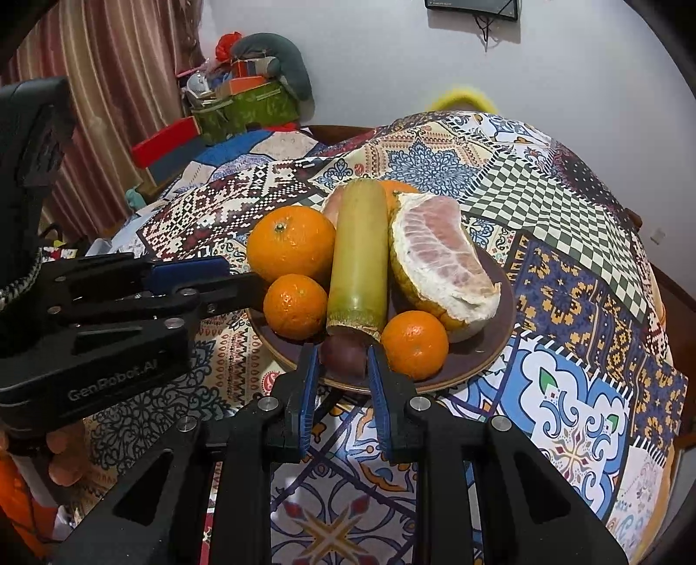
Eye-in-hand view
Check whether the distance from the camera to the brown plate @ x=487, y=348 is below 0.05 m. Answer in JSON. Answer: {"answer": false}
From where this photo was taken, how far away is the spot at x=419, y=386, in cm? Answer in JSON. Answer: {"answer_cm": 11.8}
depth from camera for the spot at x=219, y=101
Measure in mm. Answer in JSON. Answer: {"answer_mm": 1092}
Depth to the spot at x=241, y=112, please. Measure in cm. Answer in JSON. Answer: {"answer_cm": 111.0}
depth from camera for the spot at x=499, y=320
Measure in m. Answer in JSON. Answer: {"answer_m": 0.148}
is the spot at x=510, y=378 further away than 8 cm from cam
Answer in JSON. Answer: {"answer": true}
